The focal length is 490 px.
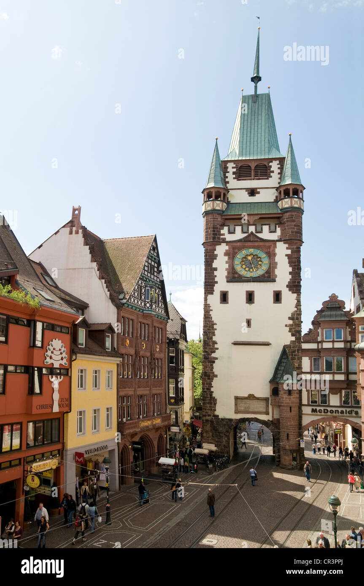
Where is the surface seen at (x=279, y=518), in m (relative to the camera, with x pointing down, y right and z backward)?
(11.41, 4.91, -25.05)

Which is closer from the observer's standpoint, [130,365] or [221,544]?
[221,544]

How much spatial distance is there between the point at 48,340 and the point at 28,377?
2233 mm

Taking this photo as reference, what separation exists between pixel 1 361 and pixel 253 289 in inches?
1053

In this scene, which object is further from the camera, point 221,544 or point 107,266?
point 107,266

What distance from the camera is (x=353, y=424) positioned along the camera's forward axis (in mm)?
40062

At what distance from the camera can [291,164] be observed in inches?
1788

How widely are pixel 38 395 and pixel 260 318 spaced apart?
79.9 feet

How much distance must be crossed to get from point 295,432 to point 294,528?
17.3 metres

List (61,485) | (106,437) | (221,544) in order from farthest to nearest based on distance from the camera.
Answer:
1. (106,437)
2. (61,485)
3. (221,544)

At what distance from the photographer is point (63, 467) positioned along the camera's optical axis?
84.1ft

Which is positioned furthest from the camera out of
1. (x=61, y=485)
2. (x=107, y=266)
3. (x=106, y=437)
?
(x=107, y=266)

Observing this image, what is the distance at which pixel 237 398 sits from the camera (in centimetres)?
4238

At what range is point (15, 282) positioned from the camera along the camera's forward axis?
78.2ft

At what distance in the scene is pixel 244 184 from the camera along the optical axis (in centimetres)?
4712

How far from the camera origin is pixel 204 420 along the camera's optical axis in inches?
1695

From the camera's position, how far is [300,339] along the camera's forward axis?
4209 centimetres

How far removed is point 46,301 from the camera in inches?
976

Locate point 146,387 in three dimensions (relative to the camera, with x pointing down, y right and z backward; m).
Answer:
(7.32, -2.79, -38.44)

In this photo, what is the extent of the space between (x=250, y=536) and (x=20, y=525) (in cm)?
1000

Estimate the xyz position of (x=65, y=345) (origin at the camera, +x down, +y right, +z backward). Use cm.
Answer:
(277, -616, -2606)
